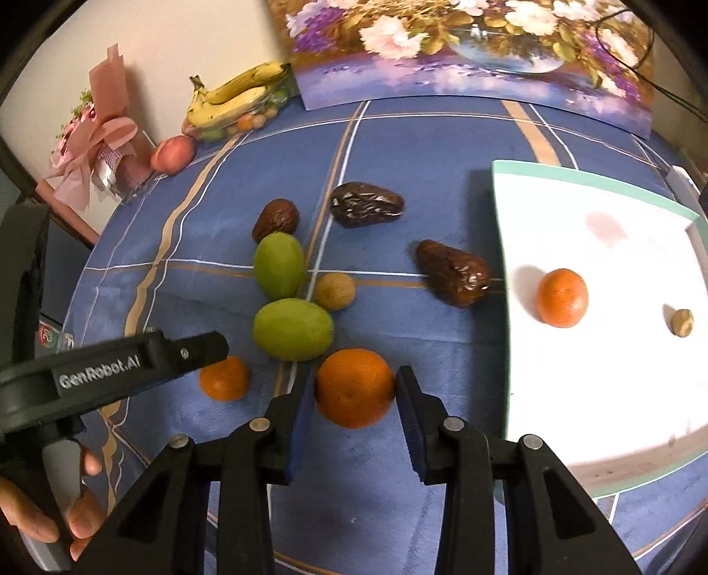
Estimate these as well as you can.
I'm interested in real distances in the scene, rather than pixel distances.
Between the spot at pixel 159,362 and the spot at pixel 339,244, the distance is 153 millimeters.
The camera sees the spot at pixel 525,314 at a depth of 144 millimeters.
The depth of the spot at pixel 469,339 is 151 millimeters.
